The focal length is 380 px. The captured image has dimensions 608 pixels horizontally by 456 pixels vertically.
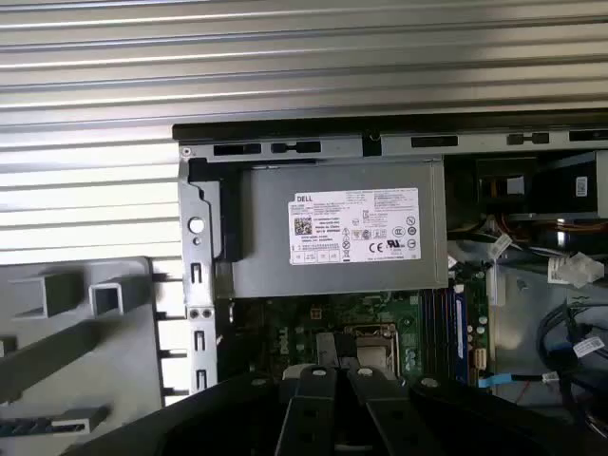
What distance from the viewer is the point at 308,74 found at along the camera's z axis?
1.216 feet

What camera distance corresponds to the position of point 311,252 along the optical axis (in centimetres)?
22.4

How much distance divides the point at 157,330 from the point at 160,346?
0.67 inches

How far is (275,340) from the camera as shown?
0.369 metres

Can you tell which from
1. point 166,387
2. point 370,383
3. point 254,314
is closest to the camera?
point 370,383

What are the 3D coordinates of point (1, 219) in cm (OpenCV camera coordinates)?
(-31.0, -1.2, 38.0)

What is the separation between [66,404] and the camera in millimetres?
375

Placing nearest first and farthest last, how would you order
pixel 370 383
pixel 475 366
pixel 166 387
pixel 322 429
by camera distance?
pixel 322 429, pixel 370 383, pixel 475 366, pixel 166 387

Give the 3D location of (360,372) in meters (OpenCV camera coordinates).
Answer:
(0.018, 0.045, 0.120)

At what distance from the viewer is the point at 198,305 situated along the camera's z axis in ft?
0.685

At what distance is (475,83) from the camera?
14.55 inches

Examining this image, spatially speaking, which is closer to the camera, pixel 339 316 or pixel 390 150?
pixel 390 150

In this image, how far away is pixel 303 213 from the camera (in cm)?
22.3

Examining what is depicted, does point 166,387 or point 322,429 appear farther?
point 166,387

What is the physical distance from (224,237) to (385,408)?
142mm

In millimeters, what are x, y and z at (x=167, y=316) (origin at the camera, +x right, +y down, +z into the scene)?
(-140, 86, 381)

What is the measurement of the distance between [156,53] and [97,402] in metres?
0.356

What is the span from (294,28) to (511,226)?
0.282 m

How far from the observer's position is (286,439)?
78mm

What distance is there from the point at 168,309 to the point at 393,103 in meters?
0.307

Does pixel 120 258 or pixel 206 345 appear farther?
pixel 120 258

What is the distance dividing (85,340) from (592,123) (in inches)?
17.40

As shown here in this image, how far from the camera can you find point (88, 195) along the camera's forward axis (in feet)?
1.240
